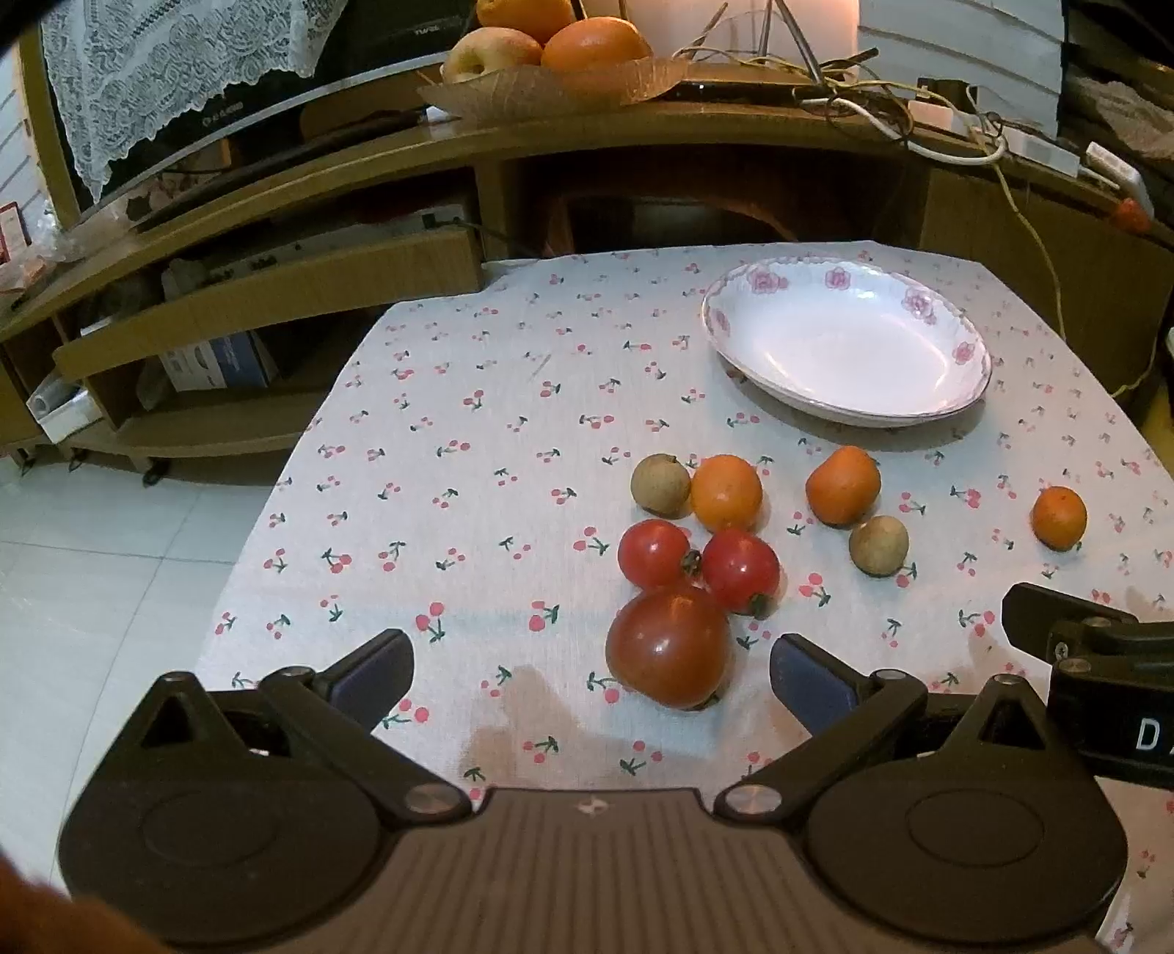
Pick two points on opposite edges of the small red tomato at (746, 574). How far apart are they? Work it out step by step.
Real size ≈ 3.2 cm
Edge pixels: (701, 557), (778, 586)
Apparent size = √((778 - 701)² + (586 - 557)²) = 82 px
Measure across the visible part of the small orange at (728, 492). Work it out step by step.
Real size ≈ 3.1 cm
Edge pixels: (689, 496), (762, 490)
Apparent size = √((762 - 689)² + (496 - 490)²) = 73 px
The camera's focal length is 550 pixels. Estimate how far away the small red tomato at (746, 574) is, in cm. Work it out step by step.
Distance from the camera = focal length × real size / apparent size = 550 × 3.2 / 82 = 21.5 cm
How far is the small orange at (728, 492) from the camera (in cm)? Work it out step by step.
Distance from the camera = focal length × real size / apparent size = 550 × 3.1 / 73 = 23.4 cm
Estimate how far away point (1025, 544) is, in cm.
20.5
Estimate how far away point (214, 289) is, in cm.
43.0
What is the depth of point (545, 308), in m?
0.39
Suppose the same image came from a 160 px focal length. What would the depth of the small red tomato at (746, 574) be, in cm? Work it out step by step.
Distance from the camera = focal length × real size / apparent size = 160 × 3.2 / 82 = 6.2 cm
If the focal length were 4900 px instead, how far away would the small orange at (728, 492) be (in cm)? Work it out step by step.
Distance from the camera = focal length × real size / apparent size = 4900 × 3.1 / 73 = 208.1 cm
